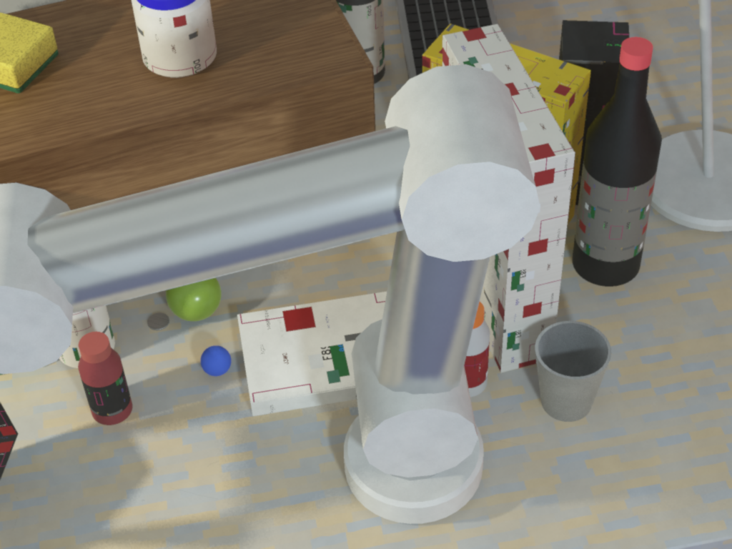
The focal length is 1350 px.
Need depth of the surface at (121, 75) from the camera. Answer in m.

~1.41 m

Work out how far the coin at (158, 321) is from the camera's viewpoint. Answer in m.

~1.48 m

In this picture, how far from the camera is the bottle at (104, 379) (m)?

~1.33 m

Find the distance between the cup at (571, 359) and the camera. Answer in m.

~1.38 m

